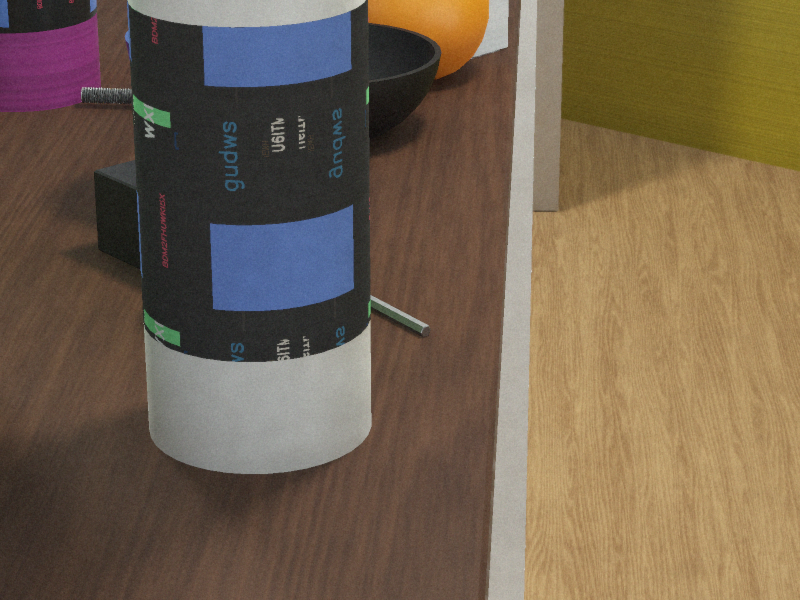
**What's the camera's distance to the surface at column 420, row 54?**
About 105.5 centimetres from the camera.

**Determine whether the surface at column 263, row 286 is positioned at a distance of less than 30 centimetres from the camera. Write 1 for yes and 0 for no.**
0

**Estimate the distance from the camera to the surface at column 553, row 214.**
359.7 centimetres, roughly.

